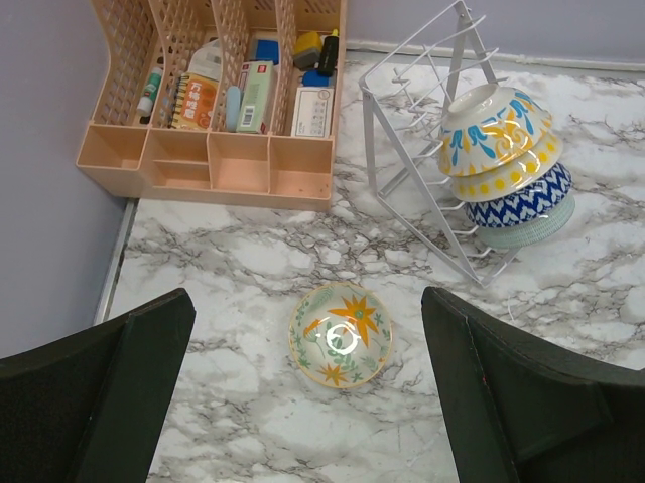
Prompt: Assess: is the star-flower bowl seen at (341,334) too wide for a finger spread of 20 centimeters? Reply YES or NO.
Response: NO

Prompt: Toward the star-flower bowl seen at (341,334): must the blue-and-orange bowl seen at (494,120) shift left or right in the frame?
Response: left

Prompt: The blue-and-orange bowl seen at (494,120) stays where it is. Does the teal bowl seen at (534,227) need to move up or down in the image to get there?
Response: up

Prompt: If the robot picked up the dish rack seen at (423,192), which horizontal direction would it need to carry it to reach the blue-patterned bowl seen at (523,199)?
Response: right

Prompt: When the blue-patterned bowl seen at (523,199) is moved to the orange file organizer seen at (217,100), does it go right or left in the photo?
Response: left

Prompt: Is it left or right that the teal bowl seen at (534,227) needs to move in order to be horizontally centred in the image?
Response: left

